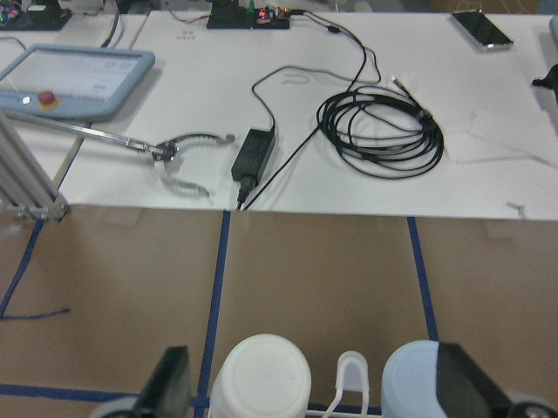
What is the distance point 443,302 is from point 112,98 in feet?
2.144

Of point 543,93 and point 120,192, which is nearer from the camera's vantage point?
point 120,192

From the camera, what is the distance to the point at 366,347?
421mm

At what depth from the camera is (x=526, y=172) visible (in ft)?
2.178

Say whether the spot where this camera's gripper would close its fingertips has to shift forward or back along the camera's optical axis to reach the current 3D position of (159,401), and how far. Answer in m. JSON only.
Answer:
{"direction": "back", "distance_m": 0.049}

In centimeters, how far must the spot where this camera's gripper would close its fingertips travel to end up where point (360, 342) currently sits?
28.7

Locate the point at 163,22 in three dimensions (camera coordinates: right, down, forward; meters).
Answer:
(-0.288, -0.460, 0.994)

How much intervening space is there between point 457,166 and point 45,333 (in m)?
0.633

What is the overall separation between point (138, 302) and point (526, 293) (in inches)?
17.20

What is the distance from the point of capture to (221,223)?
521 millimetres

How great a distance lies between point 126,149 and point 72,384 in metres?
0.423

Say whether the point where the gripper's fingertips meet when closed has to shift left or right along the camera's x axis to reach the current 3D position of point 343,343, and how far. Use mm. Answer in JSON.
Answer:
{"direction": "right", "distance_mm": 53}

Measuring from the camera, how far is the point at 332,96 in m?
0.796

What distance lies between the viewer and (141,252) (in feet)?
1.633

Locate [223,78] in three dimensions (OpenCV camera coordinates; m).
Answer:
(-0.119, -0.270, 0.840)

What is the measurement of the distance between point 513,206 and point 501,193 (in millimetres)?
27

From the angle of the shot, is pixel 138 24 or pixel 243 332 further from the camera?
pixel 138 24

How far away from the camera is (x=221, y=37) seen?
0.941 meters

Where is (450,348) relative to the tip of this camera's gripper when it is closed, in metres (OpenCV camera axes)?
(0.045, -0.010, -0.023)

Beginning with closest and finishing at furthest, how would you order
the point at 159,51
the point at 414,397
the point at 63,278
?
the point at 414,397
the point at 63,278
the point at 159,51

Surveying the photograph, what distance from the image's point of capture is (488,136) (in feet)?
2.349

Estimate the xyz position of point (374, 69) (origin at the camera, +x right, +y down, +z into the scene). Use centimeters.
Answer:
(19.6, -29.4, 85.0)

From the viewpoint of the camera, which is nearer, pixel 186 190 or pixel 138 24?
pixel 186 190

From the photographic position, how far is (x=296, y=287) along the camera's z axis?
1.525ft

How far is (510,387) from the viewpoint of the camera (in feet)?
1.295

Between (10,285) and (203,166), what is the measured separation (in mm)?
326

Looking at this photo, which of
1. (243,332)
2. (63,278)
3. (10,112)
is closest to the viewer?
(243,332)
